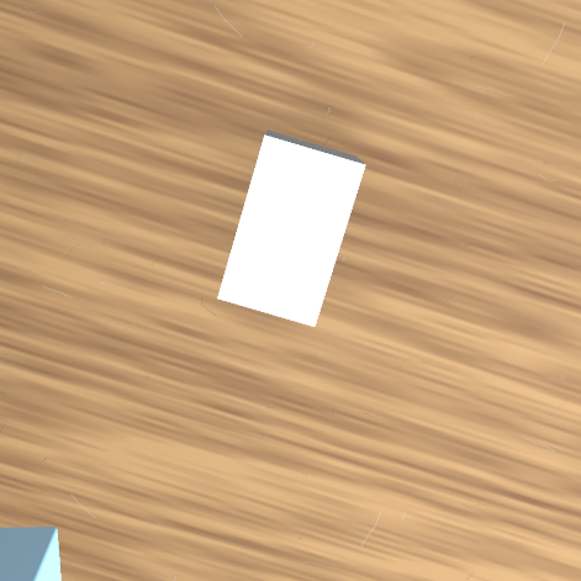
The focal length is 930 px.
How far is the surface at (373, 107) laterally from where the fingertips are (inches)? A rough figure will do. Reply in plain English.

To line the gripper up with the surface at (373, 107), it needs to move 2 inches right.

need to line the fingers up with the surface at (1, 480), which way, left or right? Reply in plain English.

Relative to the gripper, the surface at (1, 480) is on the left.

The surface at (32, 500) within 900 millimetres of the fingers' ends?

Yes.

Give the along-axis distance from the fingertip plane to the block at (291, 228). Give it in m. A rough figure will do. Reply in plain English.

For the fingertips to be even with the block at (291, 228), the arm must advance 0.27 metres.

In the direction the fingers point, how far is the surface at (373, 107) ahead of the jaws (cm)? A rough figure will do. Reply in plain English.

Along the gripper's pointing direction, the surface at (373, 107) lies ahead of the fingertips by 33 centimetres.

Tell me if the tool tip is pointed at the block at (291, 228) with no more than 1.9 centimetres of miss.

Yes.

